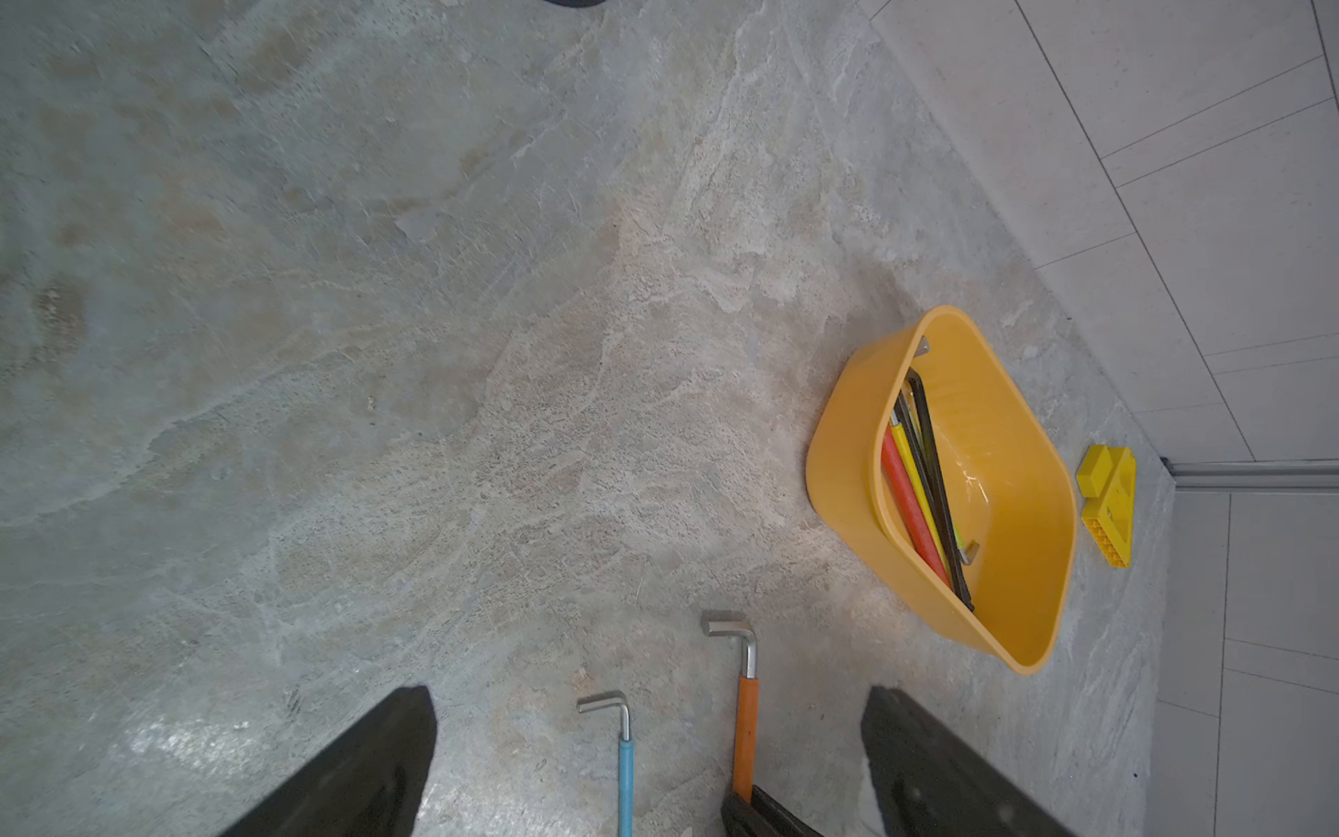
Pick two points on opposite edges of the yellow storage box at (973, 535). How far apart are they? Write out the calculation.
Actual size ≈ 25.1 cm
Endpoints: (854, 355), (1050, 651)
Size in pixels = √((1050 − 854)² + (651 − 355)²) = 355 px
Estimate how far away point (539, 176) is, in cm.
24.2
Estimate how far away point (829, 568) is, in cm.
32.9
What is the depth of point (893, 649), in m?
0.358
